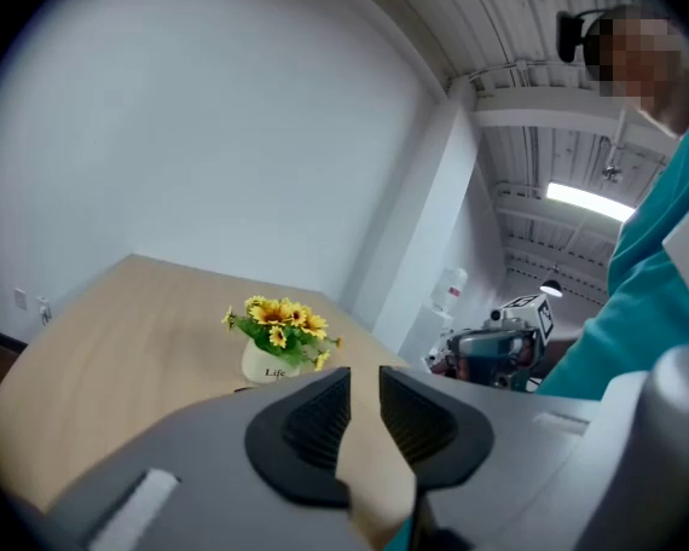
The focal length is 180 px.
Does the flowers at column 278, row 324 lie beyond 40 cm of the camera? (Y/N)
N
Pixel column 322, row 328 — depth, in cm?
36.4 cm
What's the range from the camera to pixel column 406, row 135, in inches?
43.4 in
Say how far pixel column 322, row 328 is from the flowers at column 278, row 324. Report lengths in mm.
98 mm
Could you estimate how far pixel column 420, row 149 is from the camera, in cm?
117.3 cm
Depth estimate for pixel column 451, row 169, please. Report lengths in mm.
1114 mm
